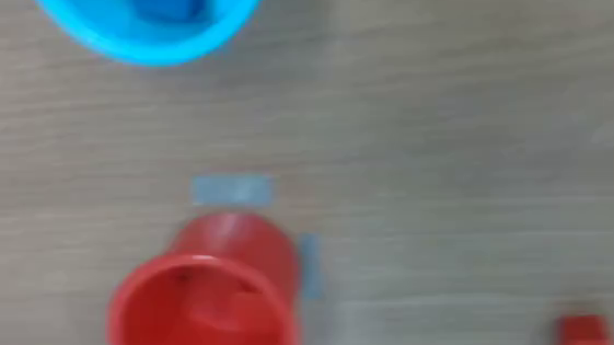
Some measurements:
[request] In this photo, with respect to the small blue tape scrap located at x=246, y=191, does the blue cup located at x=93, y=7 appear left or right?
[reply] left
[request] Down or up in the picture: which way must the blue cup located at x=93, y=7 go to end up at the small blue tape scrap located at x=246, y=191?
[reply] down
[request] Hey, can you tell me if the small blue tape scrap located at x=246, y=191 is narrower than 4 cm?
[reply] yes
